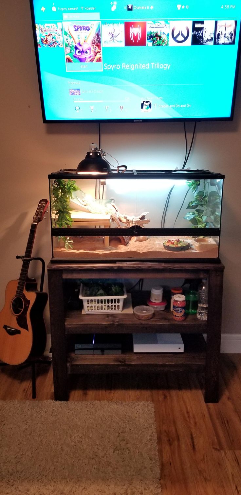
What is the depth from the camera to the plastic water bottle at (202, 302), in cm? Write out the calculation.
Opposite edges: (204, 279), (202, 320)
True size across the line of sight: about 22.6 cm
Size in pixels = sqrt((204 - 202)^2 + (320 - 279)^2) = 41 px
Focal length: about 340 px
Distance from the camera = focal length * true size / size in pixels = 340 * 22.6 / 41 = 187.4 cm
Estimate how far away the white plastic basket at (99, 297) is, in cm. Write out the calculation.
Opposite edges: (79, 298), (126, 297)
True size across the line of sight: about 26.6 cm
Size in pixels = sqrt((126 - 79)^2 + (298 - 297)^2) = 47 px
Distance from the camera = focal length * true size / size in pixels = 340 * 26.6 / 47 = 192.4 cm
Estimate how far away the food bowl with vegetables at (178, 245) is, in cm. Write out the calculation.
Opposite edges: (163, 245), (190, 244)
True size across the line of sight: about 14.1 cm
Size in pixels = sqrt((190 - 163)^2 + (245 - 244)^2) = 27 px
Distance from the camera = focal length * true size / size in pixels = 340 * 14.1 / 27 = 177.6 cm
